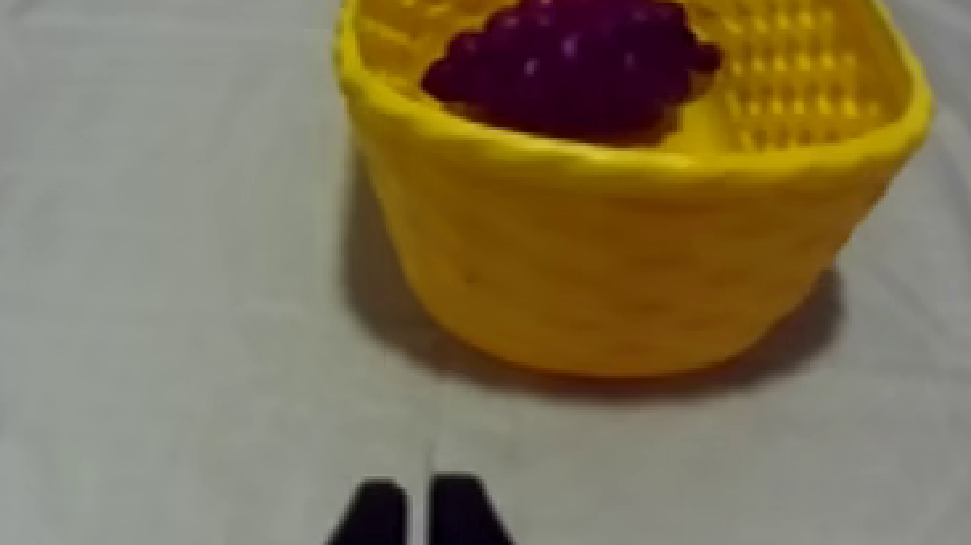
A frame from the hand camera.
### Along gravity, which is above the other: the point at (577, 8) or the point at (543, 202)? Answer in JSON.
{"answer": "point at (543, 202)"}

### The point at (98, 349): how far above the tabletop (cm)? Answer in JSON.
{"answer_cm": 0.0}

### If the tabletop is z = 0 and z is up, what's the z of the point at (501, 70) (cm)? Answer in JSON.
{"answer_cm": 3.4}

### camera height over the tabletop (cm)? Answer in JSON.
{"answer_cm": 25.9}

